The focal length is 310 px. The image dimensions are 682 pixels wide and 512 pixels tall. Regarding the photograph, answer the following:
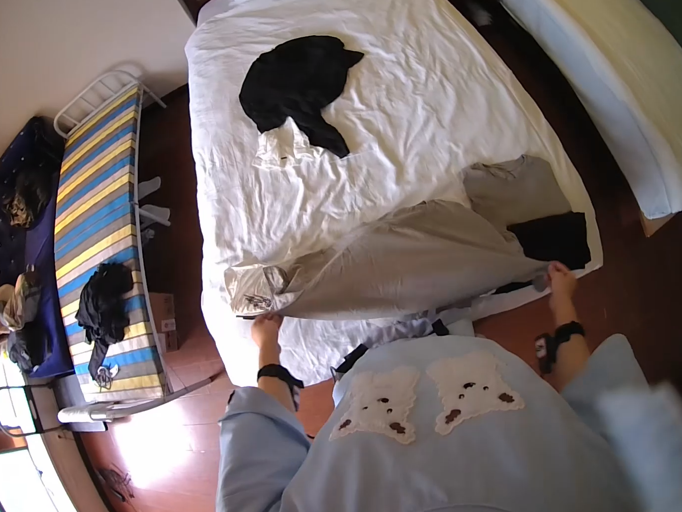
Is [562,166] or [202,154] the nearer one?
[562,166]

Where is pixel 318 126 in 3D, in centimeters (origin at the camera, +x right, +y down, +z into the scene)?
(-7.0, -39.8, 88.4)

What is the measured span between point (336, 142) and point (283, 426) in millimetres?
779

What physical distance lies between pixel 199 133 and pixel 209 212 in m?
0.332

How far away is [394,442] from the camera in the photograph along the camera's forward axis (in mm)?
207

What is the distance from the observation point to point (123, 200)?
1.181m

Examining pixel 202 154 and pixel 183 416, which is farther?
pixel 183 416

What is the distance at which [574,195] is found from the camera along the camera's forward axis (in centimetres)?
68.6

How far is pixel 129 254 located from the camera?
3.686ft

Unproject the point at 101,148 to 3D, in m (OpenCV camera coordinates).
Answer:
(-1.330, -0.569, 1.219)

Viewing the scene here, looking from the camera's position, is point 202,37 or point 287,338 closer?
point 287,338

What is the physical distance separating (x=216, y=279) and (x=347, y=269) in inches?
16.87

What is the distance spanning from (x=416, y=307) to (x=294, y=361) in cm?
35.4

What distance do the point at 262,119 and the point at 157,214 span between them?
93.0cm

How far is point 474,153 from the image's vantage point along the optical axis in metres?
0.810

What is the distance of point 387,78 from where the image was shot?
912mm

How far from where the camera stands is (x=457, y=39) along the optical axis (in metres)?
0.893

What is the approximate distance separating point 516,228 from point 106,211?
6.314 ft

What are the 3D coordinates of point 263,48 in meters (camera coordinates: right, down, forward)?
(-0.315, -0.820, 0.980)

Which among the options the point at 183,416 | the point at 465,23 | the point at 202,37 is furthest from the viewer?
the point at 183,416

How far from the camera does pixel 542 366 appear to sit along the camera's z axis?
0.415 meters

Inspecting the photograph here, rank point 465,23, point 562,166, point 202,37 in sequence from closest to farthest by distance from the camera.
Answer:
point 562,166
point 465,23
point 202,37

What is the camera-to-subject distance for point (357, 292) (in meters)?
0.632
